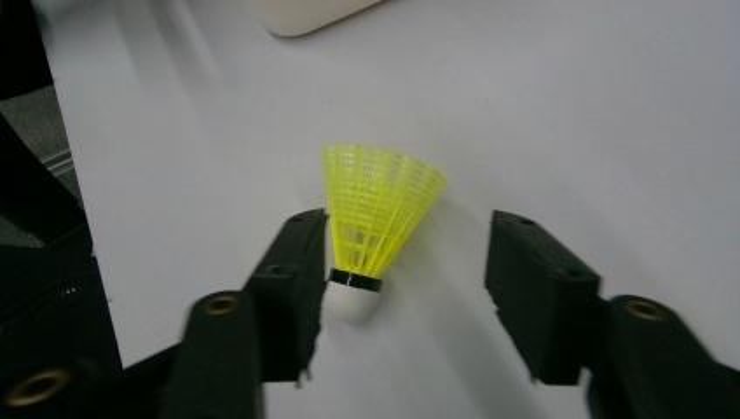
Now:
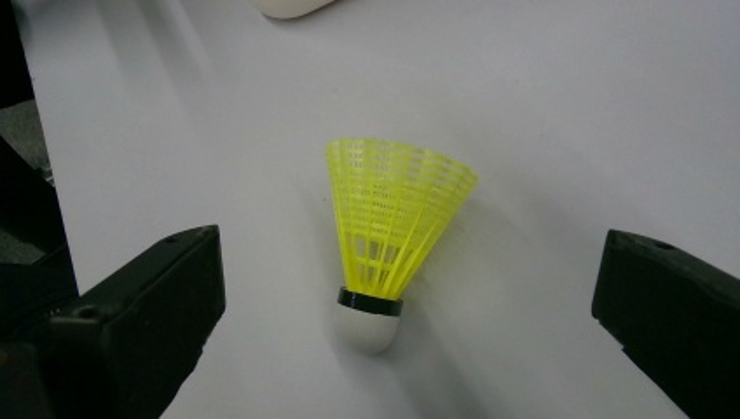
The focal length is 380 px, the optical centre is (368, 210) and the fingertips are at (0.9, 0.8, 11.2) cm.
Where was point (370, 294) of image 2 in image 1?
[355, 272]
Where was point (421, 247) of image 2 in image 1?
[398, 235]
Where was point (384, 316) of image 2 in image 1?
[367, 291]
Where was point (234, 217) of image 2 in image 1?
[240, 209]
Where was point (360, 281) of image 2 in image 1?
[348, 262]
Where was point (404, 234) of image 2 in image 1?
[384, 224]
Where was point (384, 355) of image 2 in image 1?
[366, 325]
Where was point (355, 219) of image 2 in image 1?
[345, 210]
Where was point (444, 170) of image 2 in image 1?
[418, 172]
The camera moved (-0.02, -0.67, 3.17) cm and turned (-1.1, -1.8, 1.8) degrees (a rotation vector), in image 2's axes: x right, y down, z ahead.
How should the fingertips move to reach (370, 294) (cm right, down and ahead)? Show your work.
Same point in image 1: (355, 272)
Lens distortion: small
Corrected for the turn = (355, 272) rotated by (1.1, 1.8, -1.8) degrees = (369, 265)
Shift in y = 265 - 294 = -29 px
Pixels from centre = 265 - 210 = 55 px
Depth = (focal length · move down - pixels from centre · move ahead) / shift = (380 · (-0.67) - 55 · 3.17) / (-29) = (-254.6 - 174.35) / (-29) = -428.95 / (-29) = 14.8 cm
Right of the camera = (x - centre x) · depth / focal length = (370 - 368) · 14.8 / 380 = 0.1 cm
Down from the camera = (y - centre y) · depth / focal length = (294 - 210) · 14.8 / 380 = 3.3 cm
From the fingertips = (right, down, depth) - fingertips = (0.1, 3.3, 14.8) - (0.9, 0.8, 11.2) = (-0.8, 2.5, 3.6) cm
Would the fingertips close on that exact spot? no
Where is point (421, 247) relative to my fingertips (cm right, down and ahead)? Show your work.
Same point in image 1: (398, 235)
Lens distortion: small
Corrected for the turn = (398, 235) rotated by (1.1, 1.8, -1.8) degrees = (411, 227)
Shift in y = 227 - 247 = -20 px
Pixels from centre = 227 - 210 = 17 px
Depth = (focal length · move down - pixels from centre · move ahead) / shift = (380 · (-0.67) - 17 · 3.17) / (-20) = (-254.6 - 53.89) / (-20) = -308.49 / (-20) = 15.4 cm
Right of the camera = (x - centre x) · depth / focal length = (421 - 368) · 15.4 / 380 = 2.1 cm
Down from the camera = (y - centre y) · depth / focal length = (247 - 210) · 15.4 / 380 = 1.5 cm
From the fingertips = (right, down, depth) - fingertips = (2.1, 1.5, 15.4) - (0.9, 0.8, 11.2) = (1.2, 0.7, 4.2) cm
Would the fingertips close on that exact spot? no
